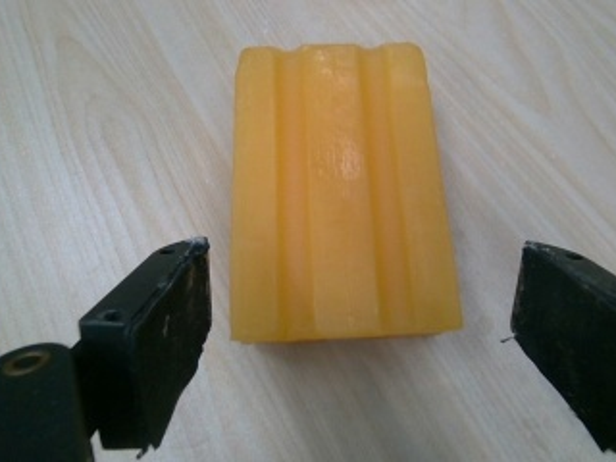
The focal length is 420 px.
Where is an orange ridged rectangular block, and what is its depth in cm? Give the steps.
Location: (345, 272)
Edge pixels: (233, 195), (441, 188)
Apparent size = √((441 − 233)² + (195 − 188)²) = 208 px
Real size ≈ 6.9 cm
Depth = focal length × real size / apparent size = 420 × 6.9 / 208 = 13.9 cm
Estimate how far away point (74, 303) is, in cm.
15.9
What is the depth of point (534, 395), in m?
0.151
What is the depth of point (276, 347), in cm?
15.5
